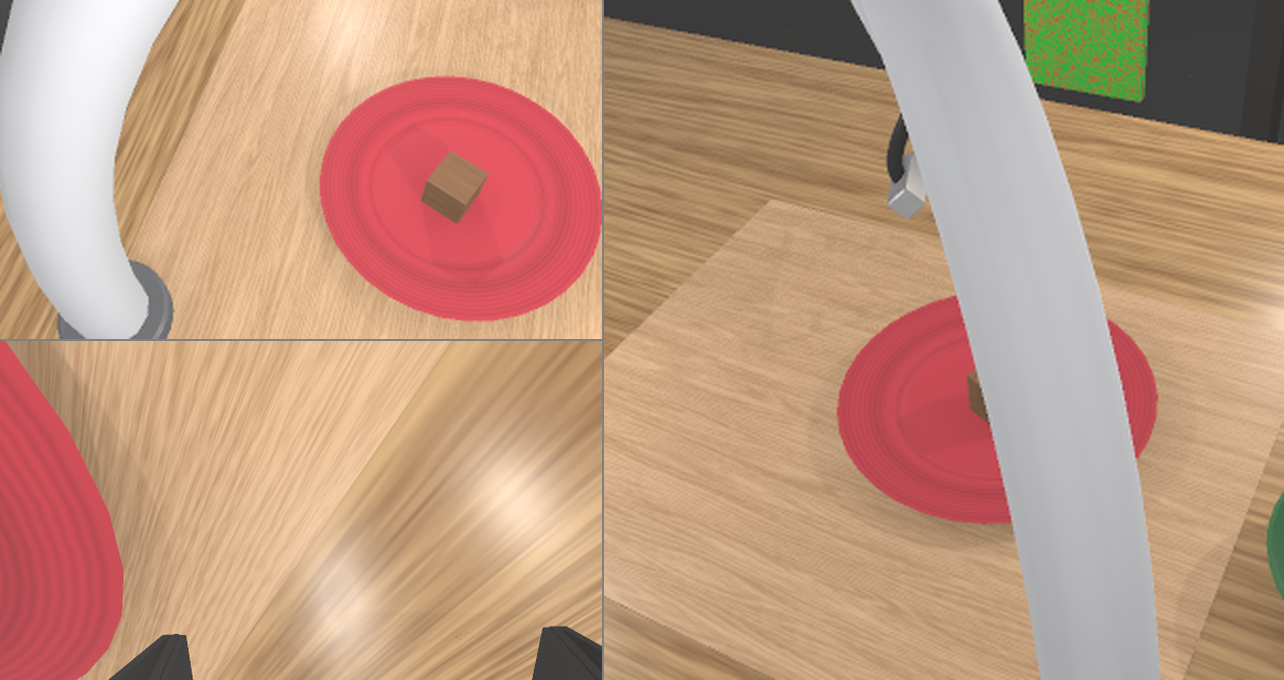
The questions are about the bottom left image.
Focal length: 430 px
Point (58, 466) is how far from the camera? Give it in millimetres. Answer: 89
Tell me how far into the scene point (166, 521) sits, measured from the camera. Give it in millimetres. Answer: 121
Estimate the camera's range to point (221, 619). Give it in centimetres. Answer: 15.5
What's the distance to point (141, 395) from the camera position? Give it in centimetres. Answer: 9.4
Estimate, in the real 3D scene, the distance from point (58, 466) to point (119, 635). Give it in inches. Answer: 3.7
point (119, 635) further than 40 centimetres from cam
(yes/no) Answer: No
